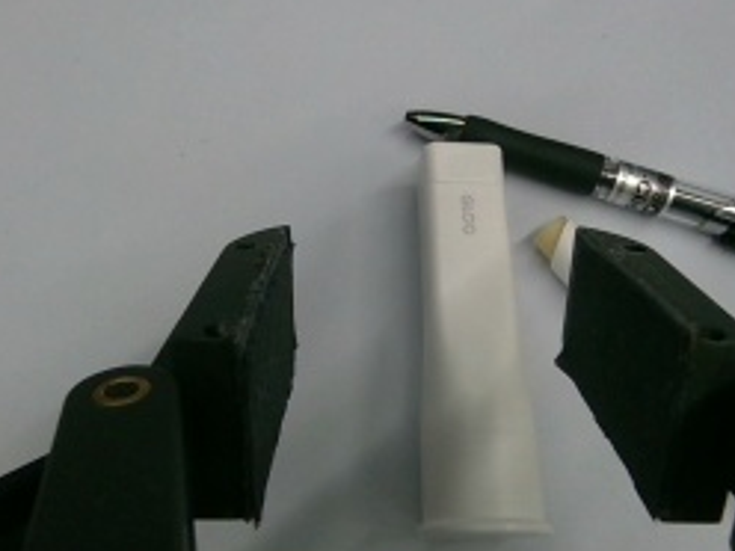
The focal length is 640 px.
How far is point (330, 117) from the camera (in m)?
0.185
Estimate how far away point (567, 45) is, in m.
0.200
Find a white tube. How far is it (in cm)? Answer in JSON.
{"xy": [478, 436], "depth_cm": 12.5}
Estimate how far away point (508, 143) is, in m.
0.172
